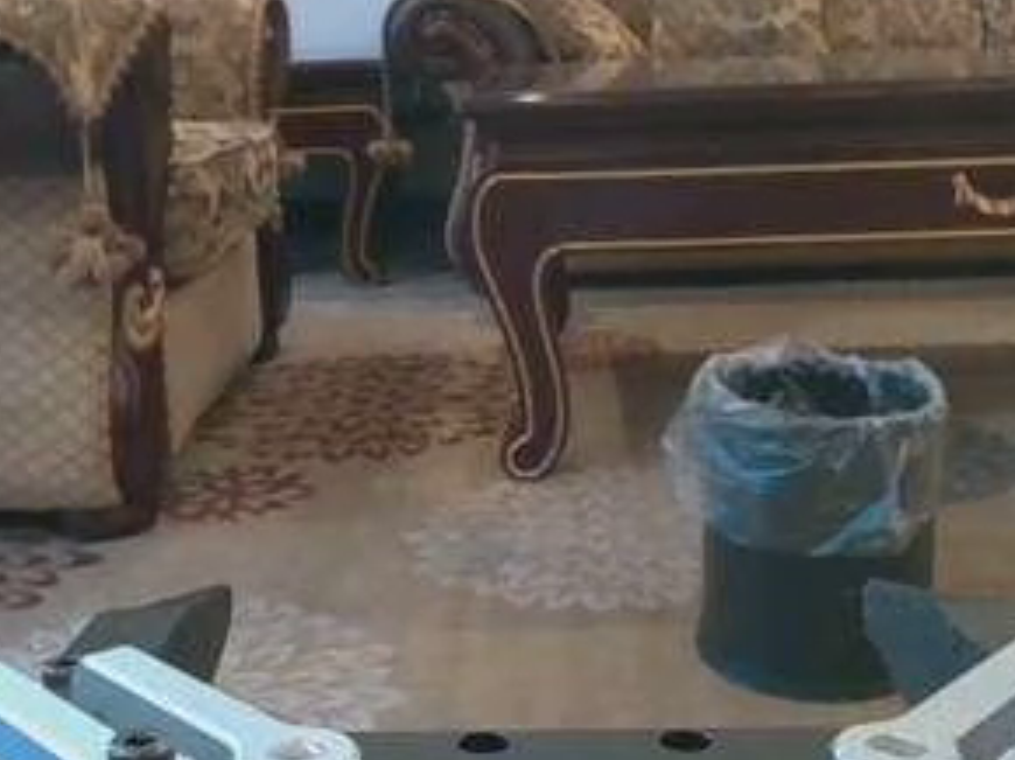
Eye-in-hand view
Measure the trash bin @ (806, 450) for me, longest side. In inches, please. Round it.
14
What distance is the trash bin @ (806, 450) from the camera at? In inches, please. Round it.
47
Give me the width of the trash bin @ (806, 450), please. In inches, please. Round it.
8
